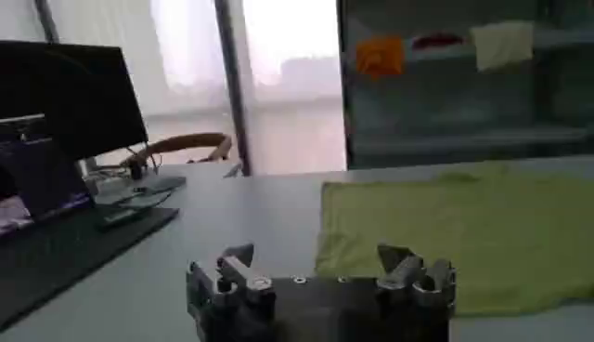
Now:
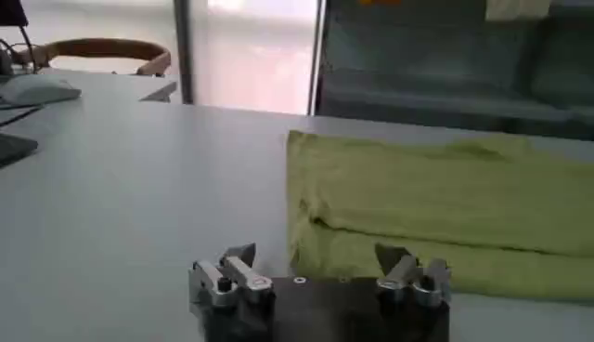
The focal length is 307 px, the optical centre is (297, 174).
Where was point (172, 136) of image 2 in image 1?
[248, 197]
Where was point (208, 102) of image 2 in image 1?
[263, 172]
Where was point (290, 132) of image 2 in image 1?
[323, 184]
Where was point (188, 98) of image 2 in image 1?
[247, 171]
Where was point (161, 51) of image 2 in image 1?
[224, 137]
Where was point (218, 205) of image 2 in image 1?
[281, 230]
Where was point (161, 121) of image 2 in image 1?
[239, 189]
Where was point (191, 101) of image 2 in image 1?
[250, 173]
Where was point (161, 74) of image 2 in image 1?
[226, 156]
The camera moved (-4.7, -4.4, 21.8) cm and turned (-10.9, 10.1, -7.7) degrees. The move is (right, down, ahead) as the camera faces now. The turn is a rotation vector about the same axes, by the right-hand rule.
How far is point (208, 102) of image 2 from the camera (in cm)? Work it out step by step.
Match in image 1: (263, 172)
Lens distortion: small
Corrected for the turn = (263, 172) rotated by (10.9, -10.1, 7.7) degrees = (210, 103)
Parallax in x = 210 - 208 = 2 px, too small to triangulate
Depth by eye ~ 171.2 cm
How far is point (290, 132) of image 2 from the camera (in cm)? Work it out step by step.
Match in image 1: (323, 184)
Lens distortion: small
Corrected for the turn = (323, 184) rotated by (10.9, -10.1, 7.7) degrees = (271, 125)
Parallax in x = 271 - 290 = -19 px
Pixels from centre = 271 - 297 = -26 px
Depth = (focal length * move right - pixels from centre * move ahead) / parallax = (307 * (-4.7) - (-26) * 21.8) / (-19) = (-1442.9 - (-566.8)) / (-19) = -876.1 / (-19) = 46.1 cm
